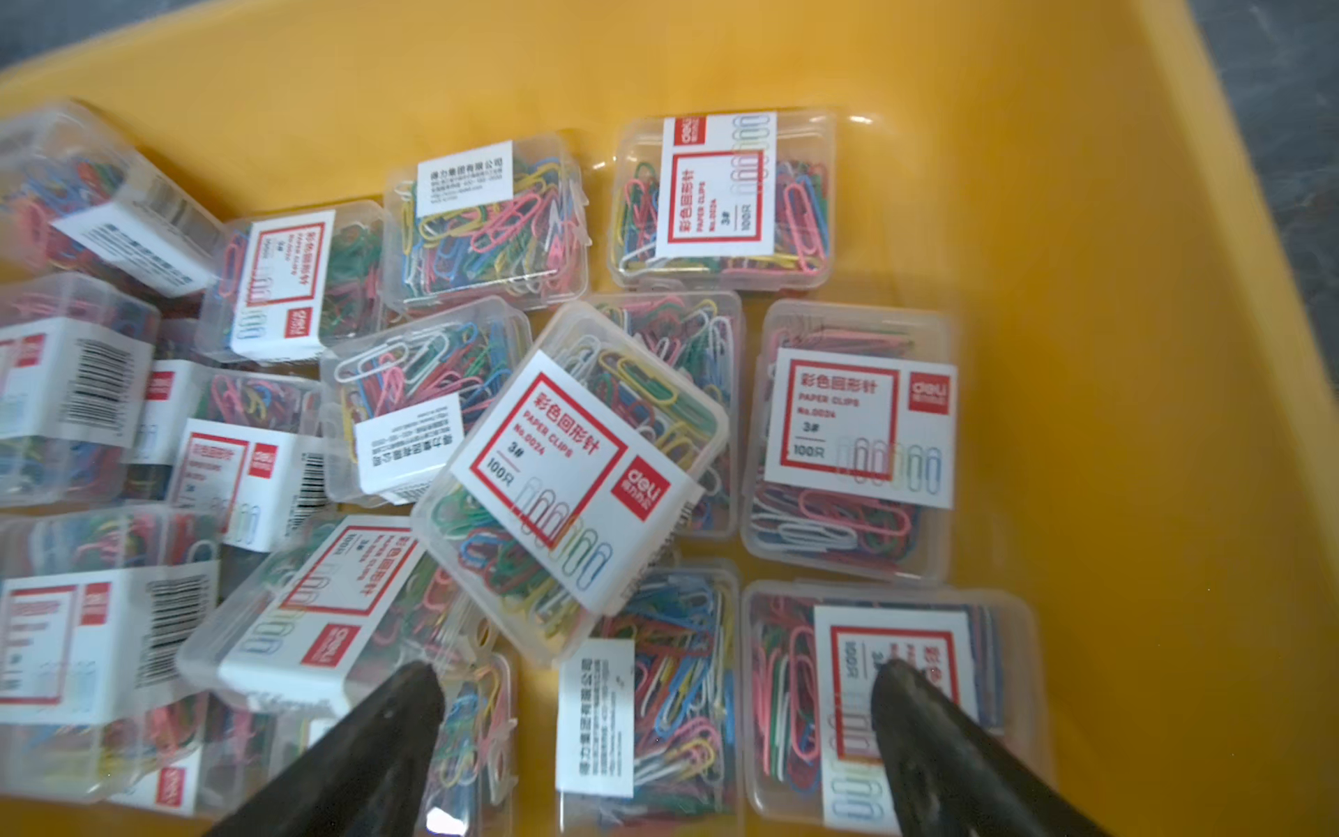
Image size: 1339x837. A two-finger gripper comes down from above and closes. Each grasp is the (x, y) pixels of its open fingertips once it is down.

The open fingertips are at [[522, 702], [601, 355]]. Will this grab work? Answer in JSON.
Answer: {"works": false, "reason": "finger_hits_object"}

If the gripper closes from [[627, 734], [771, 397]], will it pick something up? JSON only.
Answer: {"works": false, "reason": "slips"}

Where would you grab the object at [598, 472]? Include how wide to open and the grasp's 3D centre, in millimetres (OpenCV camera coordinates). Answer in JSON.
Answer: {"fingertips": [[446, 432], [703, 624]], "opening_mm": 88, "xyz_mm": [-25, 26, 128]}

